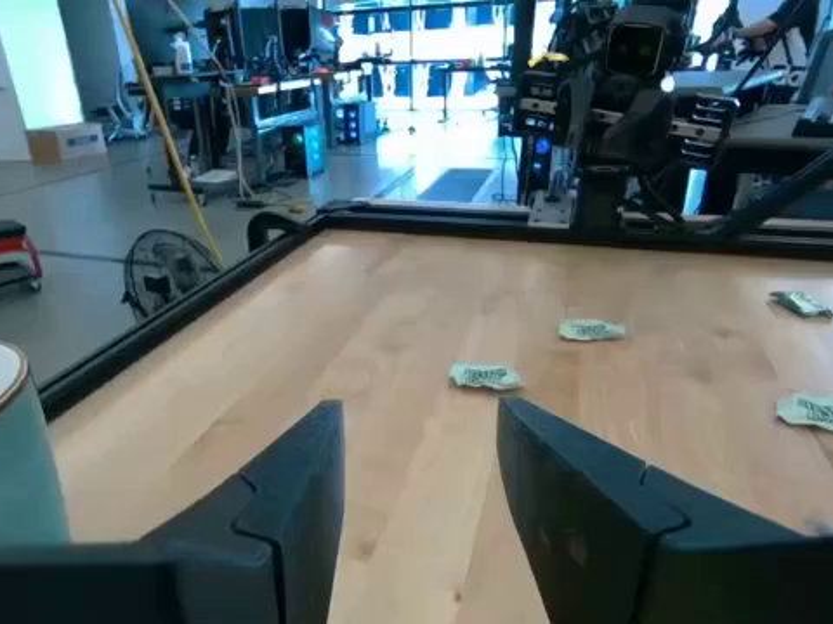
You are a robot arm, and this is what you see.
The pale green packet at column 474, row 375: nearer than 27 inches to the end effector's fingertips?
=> Yep
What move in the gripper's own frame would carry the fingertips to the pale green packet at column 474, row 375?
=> Right by 2.7 inches / down by 5.0 inches / forward by 11.0 inches
